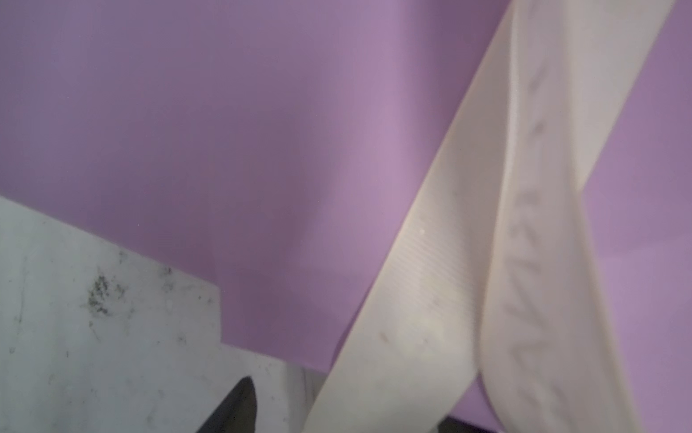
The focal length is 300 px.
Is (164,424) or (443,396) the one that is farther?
(164,424)

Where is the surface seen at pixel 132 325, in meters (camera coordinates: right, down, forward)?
(-0.089, 0.043, 0.125)

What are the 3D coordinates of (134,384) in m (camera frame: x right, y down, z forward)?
(-0.089, 0.066, 0.125)

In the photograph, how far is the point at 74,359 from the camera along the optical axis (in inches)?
5.26

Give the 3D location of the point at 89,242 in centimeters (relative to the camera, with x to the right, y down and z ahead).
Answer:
(-11.0, 1.0, 13.0)

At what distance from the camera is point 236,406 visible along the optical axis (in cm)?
7.9

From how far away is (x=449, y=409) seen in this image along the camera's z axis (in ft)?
0.218

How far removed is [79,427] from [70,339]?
0.038 meters

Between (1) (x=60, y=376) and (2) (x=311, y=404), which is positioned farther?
(1) (x=60, y=376)

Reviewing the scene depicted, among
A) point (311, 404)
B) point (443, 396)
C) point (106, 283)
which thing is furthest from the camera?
point (106, 283)

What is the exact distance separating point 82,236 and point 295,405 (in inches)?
4.44

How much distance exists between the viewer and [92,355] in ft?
0.429

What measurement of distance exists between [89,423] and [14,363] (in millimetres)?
50

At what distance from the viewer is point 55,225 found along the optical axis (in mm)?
134

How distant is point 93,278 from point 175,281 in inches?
1.66

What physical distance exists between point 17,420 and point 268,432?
13.5cm

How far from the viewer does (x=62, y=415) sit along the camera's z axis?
0.447ft

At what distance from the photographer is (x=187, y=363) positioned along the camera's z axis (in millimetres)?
118

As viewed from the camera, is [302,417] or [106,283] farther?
[106,283]

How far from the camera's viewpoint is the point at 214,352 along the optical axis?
0.115m

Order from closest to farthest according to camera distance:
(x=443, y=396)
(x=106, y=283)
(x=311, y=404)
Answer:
1. (x=443, y=396)
2. (x=311, y=404)
3. (x=106, y=283)

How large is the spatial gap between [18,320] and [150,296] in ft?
0.260

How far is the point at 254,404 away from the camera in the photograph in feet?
0.275
